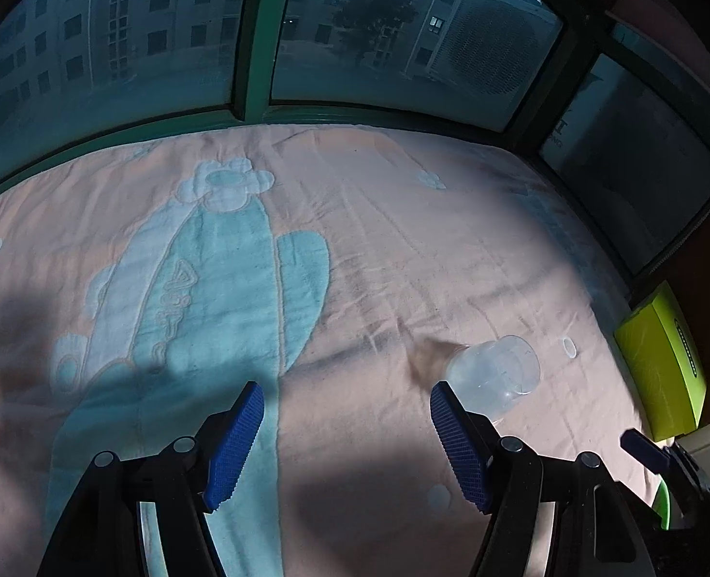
[request] Checking: how far is point (245, 301) from my camera right now in inches?
[reply] around 8.1 inches
[request] Out of point (190, 139) and point (248, 223), which one is the farther away?
[reply] point (190, 139)
[request] Now find how far point (248, 223) is from point (190, 139). Report lengths in inches.
[reply] around 7.1 inches
[request] For this image, determine the depth of point (558, 280). Report lengths in inches.
[reply] around 13.1 inches
[request] Where along the depth axis is point (570, 249), counting from the camera in inches?
[reply] around 15.8 inches
[request] Which is nearer to the camera, would you say: point (313, 69) or point (108, 443)?
[reply] point (108, 443)
[request] Between point (108, 443) and point (570, 249), what's the distance in inches?
[reply] around 24.0 inches
[request] Using depth, how far is point (245, 301) from point (313, 69) in inches?
[reply] around 14.6 inches
